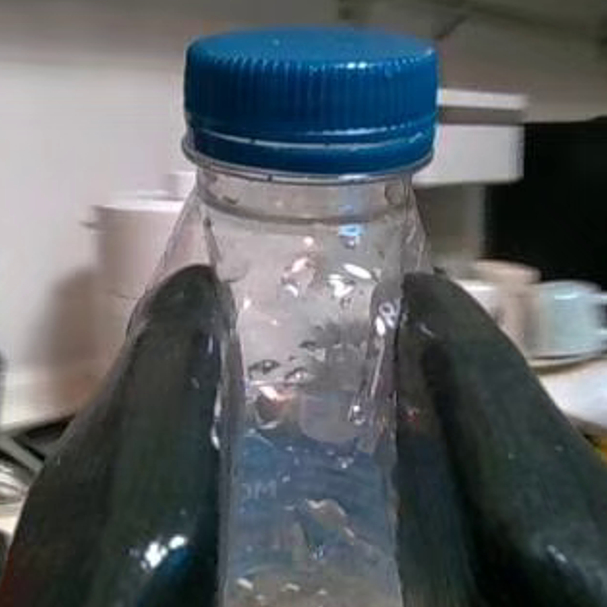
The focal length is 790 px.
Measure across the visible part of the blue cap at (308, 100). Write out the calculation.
Physical size ≈ 2.9 cm
Endpoints: (184, 100), (435, 100)
Size in pixels = 435 − 184 = 251 px
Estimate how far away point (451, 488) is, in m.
0.064
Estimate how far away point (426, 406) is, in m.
0.073
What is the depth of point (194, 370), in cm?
7.4
